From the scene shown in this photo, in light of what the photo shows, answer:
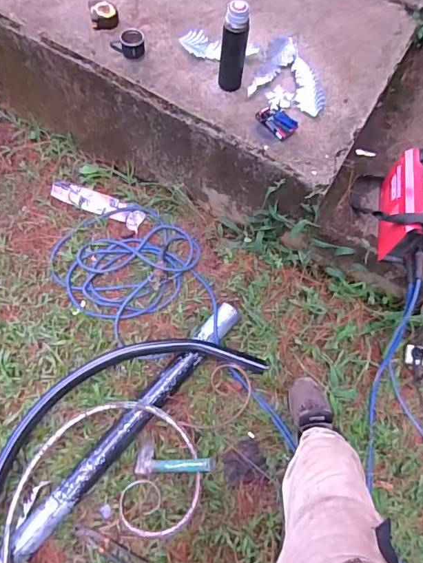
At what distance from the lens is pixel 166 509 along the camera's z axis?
119.1 centimetres

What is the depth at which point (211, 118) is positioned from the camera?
1164 millimetres

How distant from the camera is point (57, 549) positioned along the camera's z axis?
1.139m

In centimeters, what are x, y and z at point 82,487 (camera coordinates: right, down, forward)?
(-35.4, 56.5, 117.8)

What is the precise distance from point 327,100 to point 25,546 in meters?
1.438

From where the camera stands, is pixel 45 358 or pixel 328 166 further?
pixel 45 358

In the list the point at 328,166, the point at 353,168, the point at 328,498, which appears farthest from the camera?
the point at 353,168

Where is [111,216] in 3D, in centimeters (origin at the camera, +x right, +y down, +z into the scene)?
(-34.2, -22.3, 149.0)

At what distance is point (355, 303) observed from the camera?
135.7cm

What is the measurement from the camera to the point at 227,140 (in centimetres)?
114.9

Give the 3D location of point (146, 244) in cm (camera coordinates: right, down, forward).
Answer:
(-22.1, -12.5, 147.4)

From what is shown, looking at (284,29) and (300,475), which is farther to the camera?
(284,29)

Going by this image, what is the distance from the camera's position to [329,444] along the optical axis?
0.764 meters

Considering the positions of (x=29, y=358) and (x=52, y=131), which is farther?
(x=52, y=131)

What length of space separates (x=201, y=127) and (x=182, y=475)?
966 millimetres

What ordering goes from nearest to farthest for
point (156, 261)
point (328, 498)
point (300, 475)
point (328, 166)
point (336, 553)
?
point (336, 553)
point (328, 498)
point (300, 475)
point (328, 166)
point (156, 261)

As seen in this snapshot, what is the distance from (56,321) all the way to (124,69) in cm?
77.0

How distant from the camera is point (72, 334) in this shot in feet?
4.445

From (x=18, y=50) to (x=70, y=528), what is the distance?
1353mm

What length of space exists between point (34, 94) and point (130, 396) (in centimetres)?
103.1

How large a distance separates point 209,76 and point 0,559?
4.521 feet

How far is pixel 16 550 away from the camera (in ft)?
3.608

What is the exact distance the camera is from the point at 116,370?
1.324m
